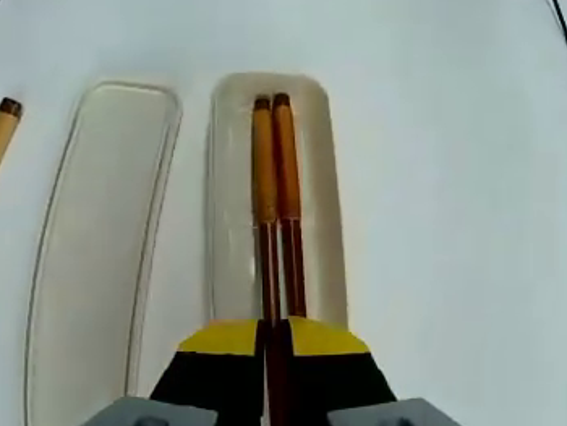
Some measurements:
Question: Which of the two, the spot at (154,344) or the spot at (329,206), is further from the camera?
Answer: The spot at (329,206), by depth.

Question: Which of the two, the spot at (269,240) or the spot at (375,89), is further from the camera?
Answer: The spot at (375,89), by depth.

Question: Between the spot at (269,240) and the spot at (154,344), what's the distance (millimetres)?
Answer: Estimated: 67 millimetres.

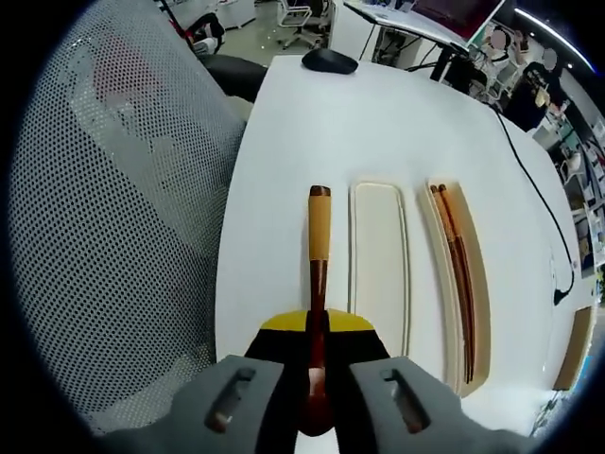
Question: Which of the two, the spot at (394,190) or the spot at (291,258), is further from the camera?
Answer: The spot at (394,190), by depth.

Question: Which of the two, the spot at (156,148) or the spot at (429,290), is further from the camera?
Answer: The spot at (429,290), by depth.

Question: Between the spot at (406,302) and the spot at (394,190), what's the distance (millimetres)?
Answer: Estimated: 111 millimetres.

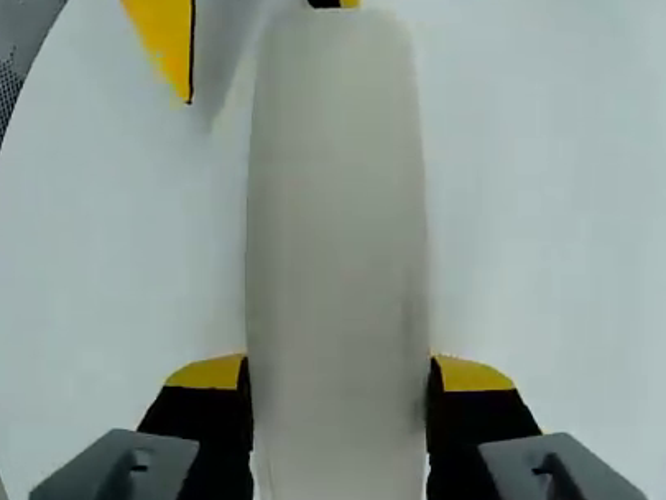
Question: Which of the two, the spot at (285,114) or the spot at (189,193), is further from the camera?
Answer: The spot at (189,193), by depth.

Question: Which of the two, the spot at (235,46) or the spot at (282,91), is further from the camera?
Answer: The spot at (235,46), by depth.

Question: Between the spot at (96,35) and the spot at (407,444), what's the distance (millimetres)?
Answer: Estimated: 261 millimetres.

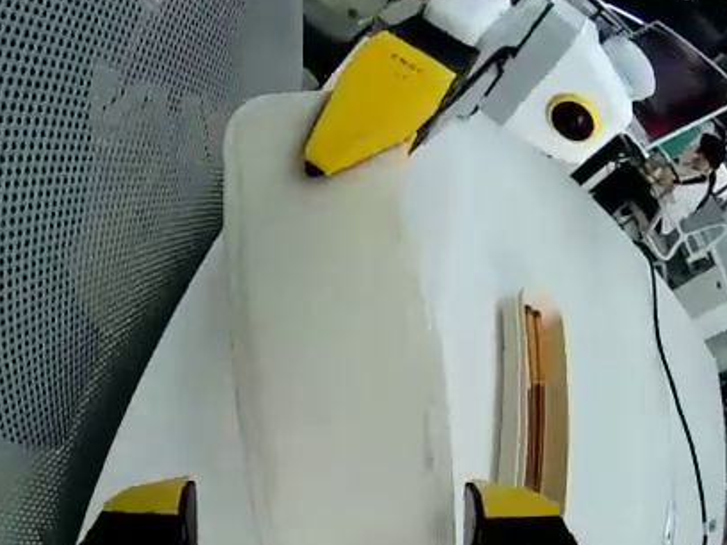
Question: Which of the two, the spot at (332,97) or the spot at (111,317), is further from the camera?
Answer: The spot at (111,317), by depth.

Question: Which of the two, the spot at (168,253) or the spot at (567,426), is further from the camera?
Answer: The spot at (567,426), by depth.

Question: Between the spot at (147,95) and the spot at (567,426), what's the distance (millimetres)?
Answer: Estimated: 308 millimetres.

